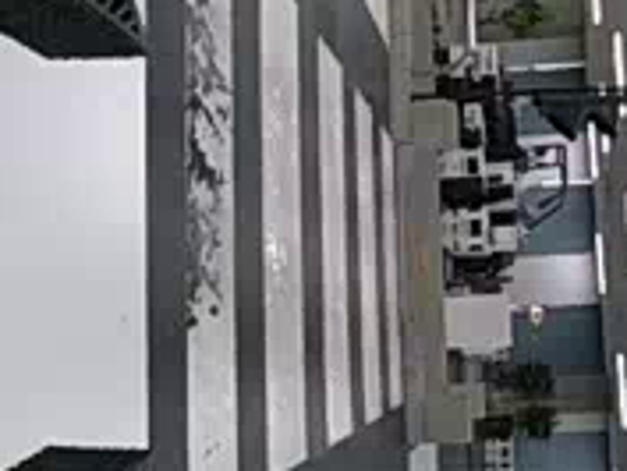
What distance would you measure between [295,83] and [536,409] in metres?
10.793

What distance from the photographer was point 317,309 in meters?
3.979

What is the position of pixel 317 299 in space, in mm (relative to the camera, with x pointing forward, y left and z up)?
(3991, -30, -329)

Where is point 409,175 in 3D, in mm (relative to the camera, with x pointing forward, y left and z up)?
(7144, -906, 561)

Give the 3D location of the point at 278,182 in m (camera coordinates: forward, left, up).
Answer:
(3.495, 0.145, 0.236)

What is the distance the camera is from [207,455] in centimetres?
257.6

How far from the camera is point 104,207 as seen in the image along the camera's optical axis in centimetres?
59.9

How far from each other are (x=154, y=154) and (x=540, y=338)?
38.657ft

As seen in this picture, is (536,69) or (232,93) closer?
(232,93)

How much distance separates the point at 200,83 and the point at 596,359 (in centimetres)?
1168.6

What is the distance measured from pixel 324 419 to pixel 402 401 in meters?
2.507

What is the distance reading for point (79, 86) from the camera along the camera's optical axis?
580 mm

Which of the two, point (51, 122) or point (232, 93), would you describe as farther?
point (232, 93)

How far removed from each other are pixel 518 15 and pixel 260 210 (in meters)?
9.817

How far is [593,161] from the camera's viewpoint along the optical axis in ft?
39.686

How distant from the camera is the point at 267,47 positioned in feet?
11.341

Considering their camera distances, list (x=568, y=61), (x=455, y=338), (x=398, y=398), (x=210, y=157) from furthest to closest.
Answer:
(x=568, y=61)
(x=455, y=338)
(x=398, y=398)
(x=210, y=157)

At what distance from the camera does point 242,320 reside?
2.976m

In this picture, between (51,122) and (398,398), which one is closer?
(51,122)

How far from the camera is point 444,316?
26.255ft

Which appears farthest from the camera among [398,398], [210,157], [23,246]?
[398,398]

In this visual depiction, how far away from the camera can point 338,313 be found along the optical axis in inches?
174.06

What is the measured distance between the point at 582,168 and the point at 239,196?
34.204 feet
